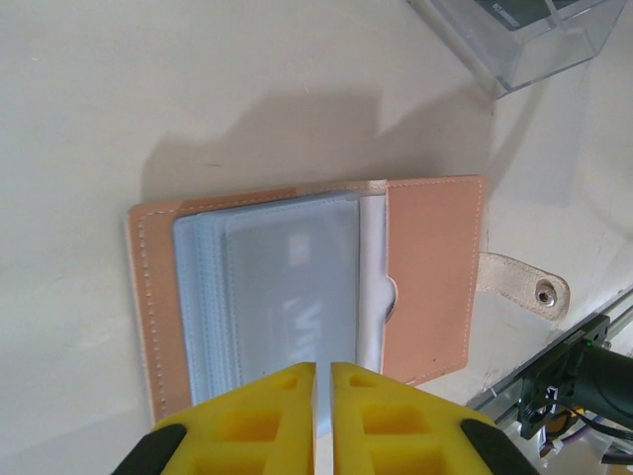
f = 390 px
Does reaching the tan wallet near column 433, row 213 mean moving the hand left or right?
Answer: Looks like right.
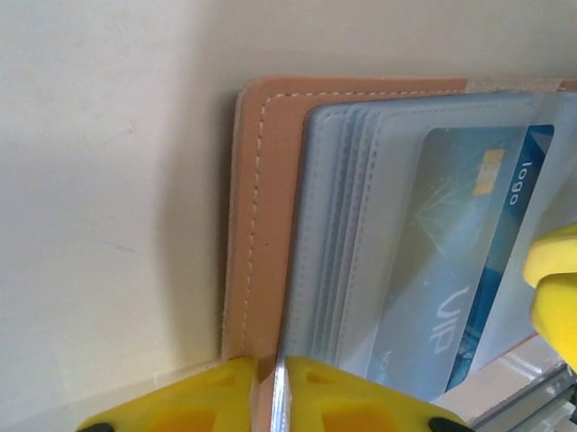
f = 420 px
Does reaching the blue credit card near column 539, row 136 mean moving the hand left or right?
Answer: Looks like right.
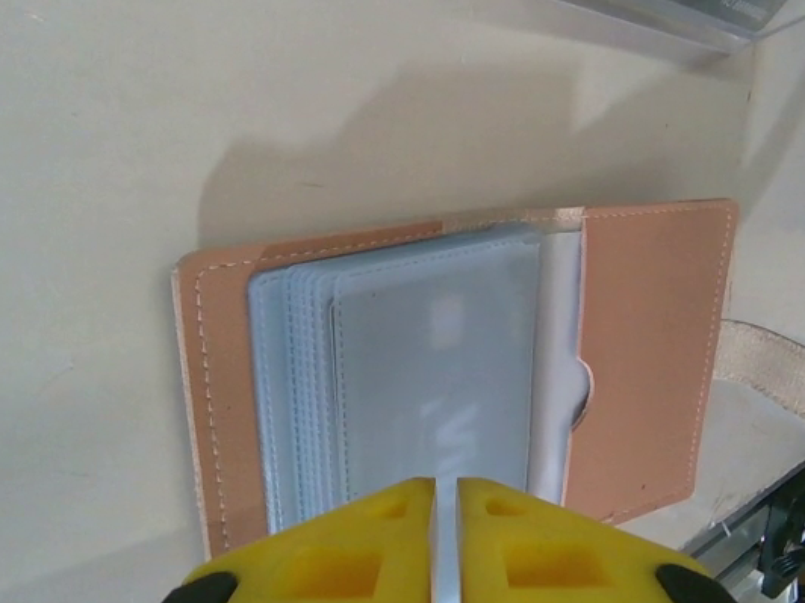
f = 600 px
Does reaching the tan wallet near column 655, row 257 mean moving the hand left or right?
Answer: Looks like right.
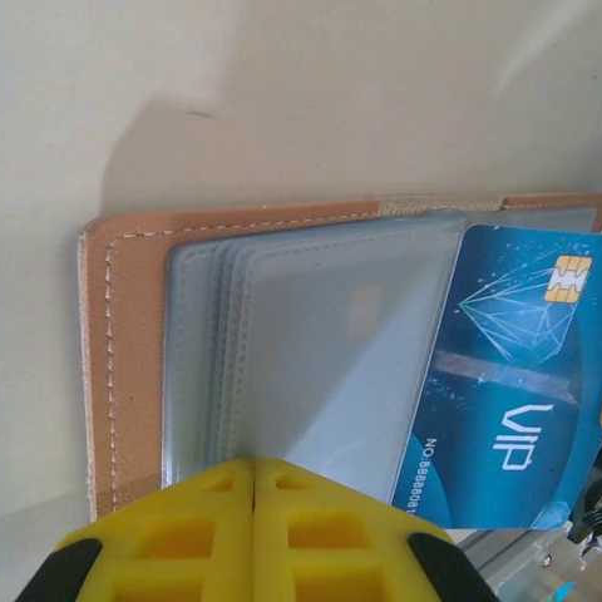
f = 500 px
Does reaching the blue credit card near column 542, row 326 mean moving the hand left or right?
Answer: Looks like right.
